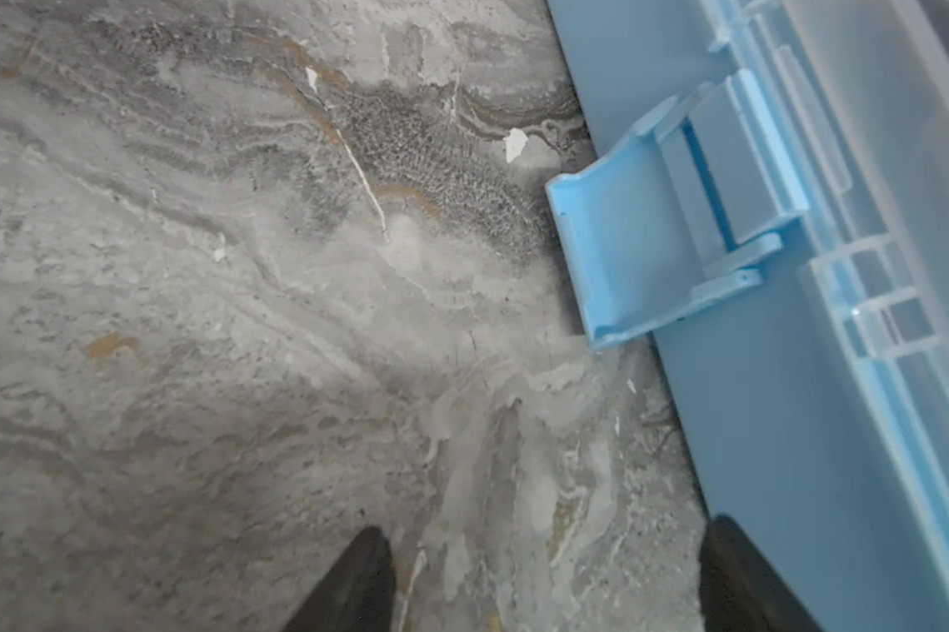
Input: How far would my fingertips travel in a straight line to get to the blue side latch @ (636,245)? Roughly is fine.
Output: Approximately 81 millimetres.
